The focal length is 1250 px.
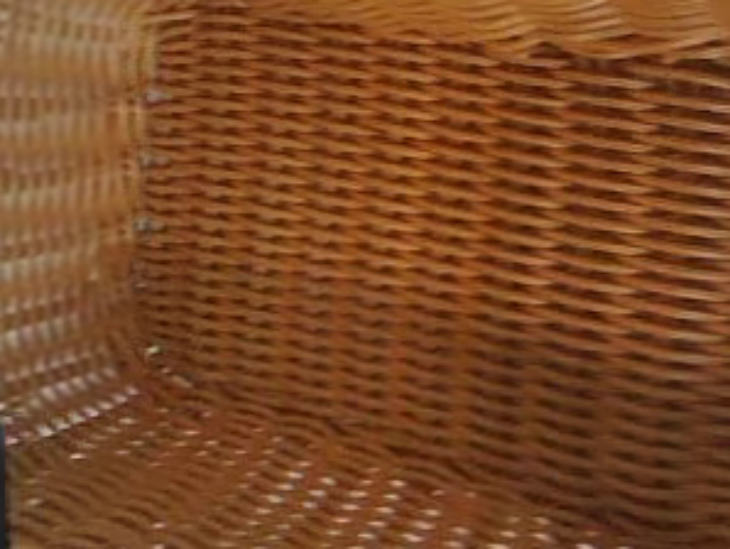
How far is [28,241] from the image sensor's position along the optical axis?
394mm

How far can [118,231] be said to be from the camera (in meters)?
0.410

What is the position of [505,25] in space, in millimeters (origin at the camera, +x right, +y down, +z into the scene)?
(35, -62, 309)

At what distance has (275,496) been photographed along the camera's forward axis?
35.7 cm

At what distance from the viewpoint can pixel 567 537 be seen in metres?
0.329

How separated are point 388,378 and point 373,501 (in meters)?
0.035

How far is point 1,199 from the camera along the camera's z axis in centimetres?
38.4

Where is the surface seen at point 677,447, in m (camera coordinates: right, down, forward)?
(0.078, 0.043, 0.314)

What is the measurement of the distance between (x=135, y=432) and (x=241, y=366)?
3.7cm

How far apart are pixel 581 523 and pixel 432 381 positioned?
5.6 centimetres

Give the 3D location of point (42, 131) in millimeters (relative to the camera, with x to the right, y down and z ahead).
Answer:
(-98, -44, 388)

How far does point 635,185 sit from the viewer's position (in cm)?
31.3

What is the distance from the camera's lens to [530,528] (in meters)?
0.334

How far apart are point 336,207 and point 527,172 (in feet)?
0.208

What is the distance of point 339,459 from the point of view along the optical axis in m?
0.367

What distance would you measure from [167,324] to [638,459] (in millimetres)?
163

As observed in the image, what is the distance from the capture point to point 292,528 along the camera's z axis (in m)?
0.344

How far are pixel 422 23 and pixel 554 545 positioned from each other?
141mm
